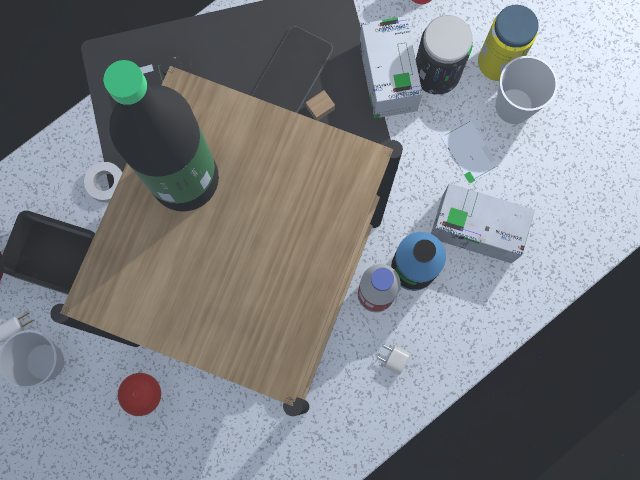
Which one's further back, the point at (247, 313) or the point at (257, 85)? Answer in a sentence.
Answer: The point at (257, 85), it's more distant.
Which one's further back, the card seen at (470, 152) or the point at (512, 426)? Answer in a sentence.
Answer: The point at (512, 426), it's more distant.
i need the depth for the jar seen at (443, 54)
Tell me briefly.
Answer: Around 1.27 meters.
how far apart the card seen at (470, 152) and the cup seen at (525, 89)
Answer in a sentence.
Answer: They're about 0.13 meters apart.
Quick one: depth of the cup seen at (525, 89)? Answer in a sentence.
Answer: That's 1.39 meters.
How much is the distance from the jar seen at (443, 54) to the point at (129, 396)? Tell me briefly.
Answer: Around 0.66 meters, point to point.
